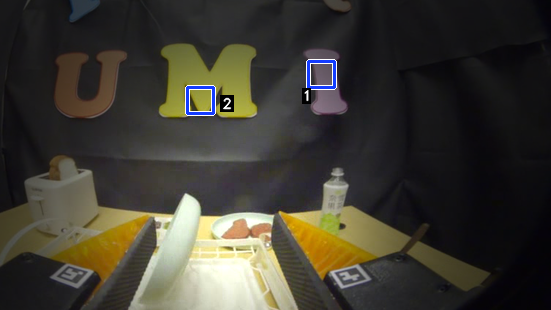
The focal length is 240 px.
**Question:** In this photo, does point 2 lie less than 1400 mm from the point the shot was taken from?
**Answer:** Yes.

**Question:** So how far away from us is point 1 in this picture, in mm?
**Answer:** 880 mm.

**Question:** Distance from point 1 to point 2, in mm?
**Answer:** 486 mm.

